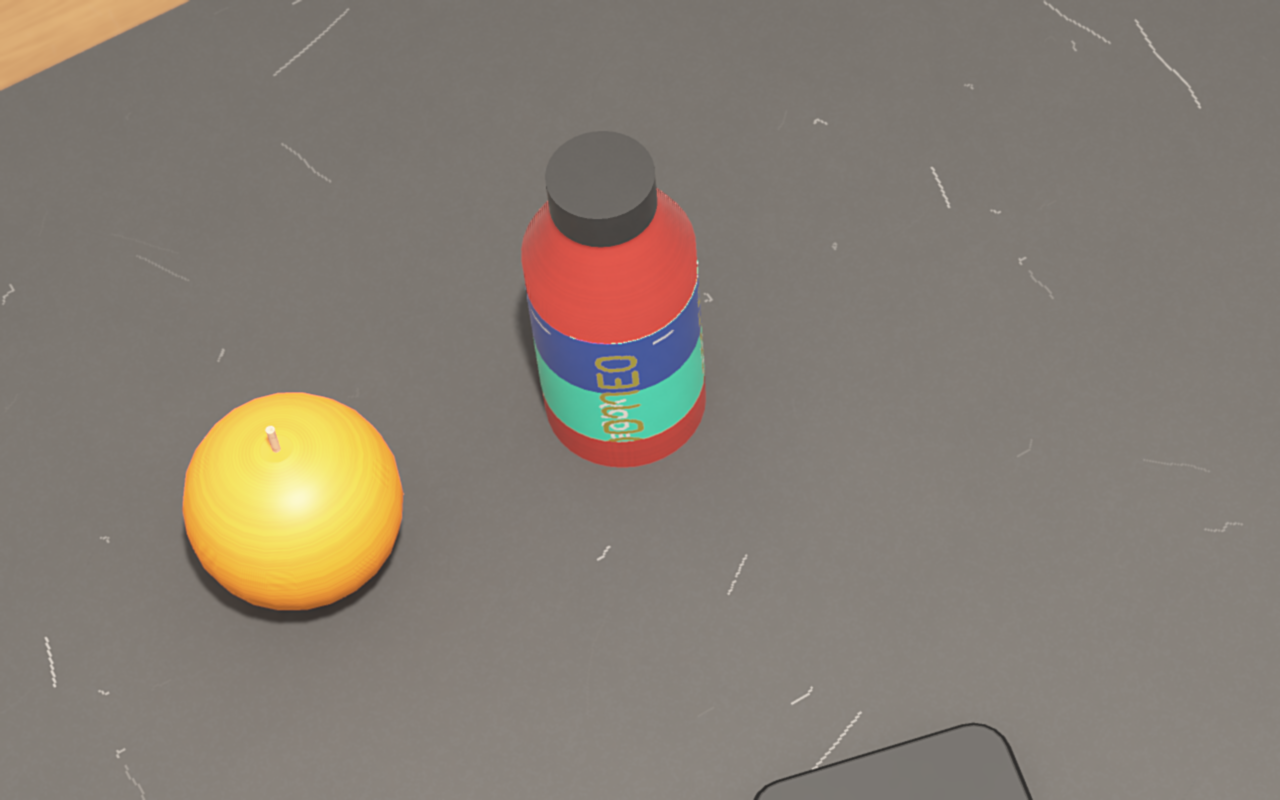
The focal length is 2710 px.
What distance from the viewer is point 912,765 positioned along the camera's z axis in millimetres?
749

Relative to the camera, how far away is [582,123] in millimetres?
888

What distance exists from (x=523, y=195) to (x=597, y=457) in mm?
105

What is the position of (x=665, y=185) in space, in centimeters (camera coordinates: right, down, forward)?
(0.8, -6.9, 87.2)

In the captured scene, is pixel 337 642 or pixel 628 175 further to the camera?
pixel 337 642

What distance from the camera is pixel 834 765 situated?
0.751m

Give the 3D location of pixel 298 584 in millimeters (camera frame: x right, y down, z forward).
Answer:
(-96, 52, 760)

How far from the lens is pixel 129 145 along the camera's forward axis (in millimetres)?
894

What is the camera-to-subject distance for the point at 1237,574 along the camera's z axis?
785 mm

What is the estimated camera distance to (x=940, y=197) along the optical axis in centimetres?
86.4

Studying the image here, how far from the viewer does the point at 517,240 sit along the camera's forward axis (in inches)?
34.01

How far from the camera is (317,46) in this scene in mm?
912

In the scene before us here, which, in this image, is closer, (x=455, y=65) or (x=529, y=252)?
(x=529, y=252)

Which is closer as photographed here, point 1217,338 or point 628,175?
point 628,175

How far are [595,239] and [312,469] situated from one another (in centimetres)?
10.3

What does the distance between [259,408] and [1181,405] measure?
27.6cm

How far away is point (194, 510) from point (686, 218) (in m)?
0.162
